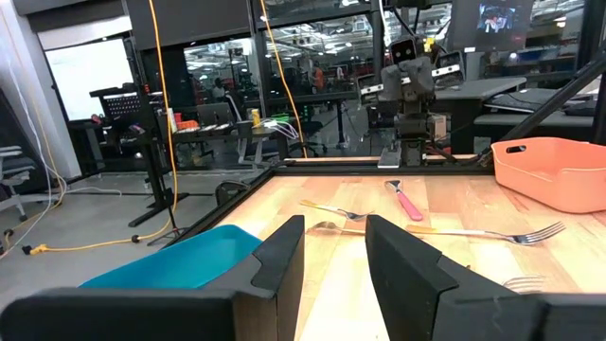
To bring the fingertips to the blue bin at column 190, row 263, the gripper must move 7 inches left, 8 inches down and 10 inches forward.
